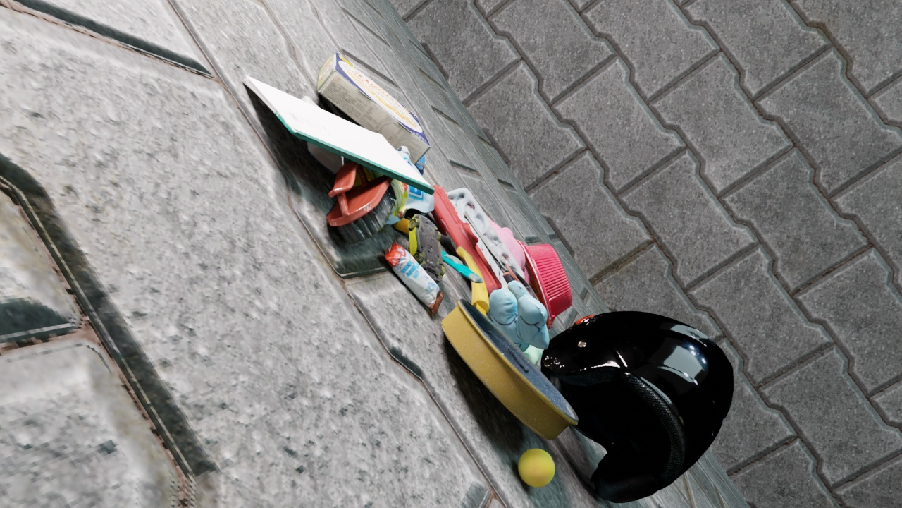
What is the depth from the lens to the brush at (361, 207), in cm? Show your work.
Edges: (379, 175), (350, 243)
True span parallel to the image plane ≈ 8.2 cm
Span in pixels = √((379 - 350)² + (243 - 175)²) = 74 px
Focal length ≈ 650 px
Distance = focal length · true span / span in pixels = 650 · 8.2 / 74 = 72.0 cm
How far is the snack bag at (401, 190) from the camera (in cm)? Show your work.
Edges: (400, 146), (426, 214)
True span parallel to the image plane ≈ 9.9 cm
Span in pixels = √((426 - 400)² + (214 - 146)²) = 73 px
Distance = focal length · true span / span in pixels = 650 · 9.9 / 73 = 88.2 cm
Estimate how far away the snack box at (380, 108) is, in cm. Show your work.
Edges: (320, 67), (428, 150)
True span parallel to the image plane ≈ 21.3 cm
Span in pixels = √((428 - 320)² + (150 - 67)²) = 136 px
Distance = focal length · true span / span in pixels = 650 · 21.3 / 136 = 101.8 cm
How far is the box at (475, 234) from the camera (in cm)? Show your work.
Edges: (434, 184), (505, 286)
True span parallel to the image plane ≈ 20.4 cm
Span in pixels = √((505 - 434)² + (286 - 184)²) = 124 px
Distance = focal length · true span / span in pixels = 650 · 20.4 / 124 = 106.9 cm
